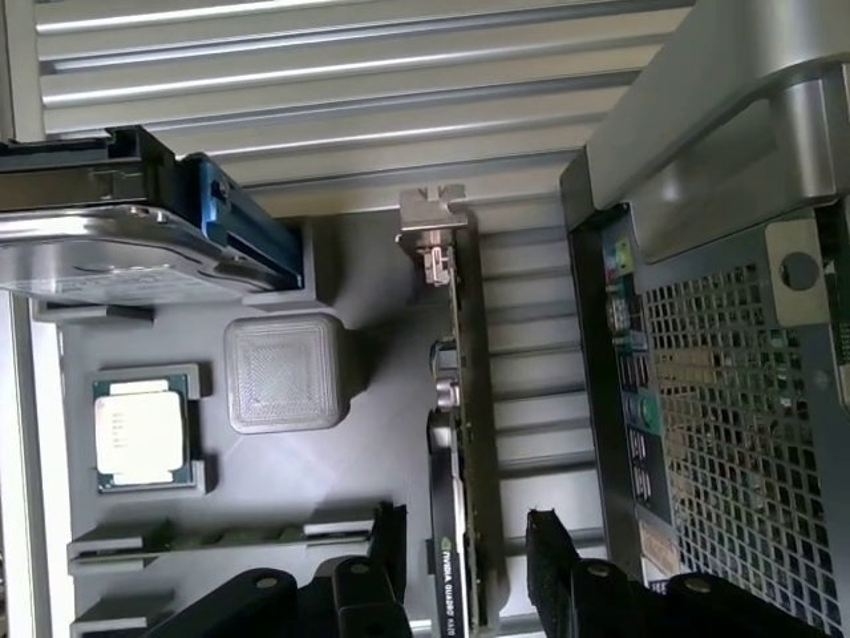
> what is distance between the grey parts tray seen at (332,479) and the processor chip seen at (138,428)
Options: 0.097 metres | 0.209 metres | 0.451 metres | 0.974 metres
0.097 metres
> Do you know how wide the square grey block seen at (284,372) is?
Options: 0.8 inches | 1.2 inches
1.2 inches
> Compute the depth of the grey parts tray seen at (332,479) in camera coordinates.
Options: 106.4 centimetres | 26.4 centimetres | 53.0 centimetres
26.4 centimetres
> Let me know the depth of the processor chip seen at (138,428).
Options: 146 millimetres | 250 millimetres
250 millimetres
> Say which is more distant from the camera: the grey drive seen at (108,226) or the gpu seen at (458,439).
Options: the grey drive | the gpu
the gpu
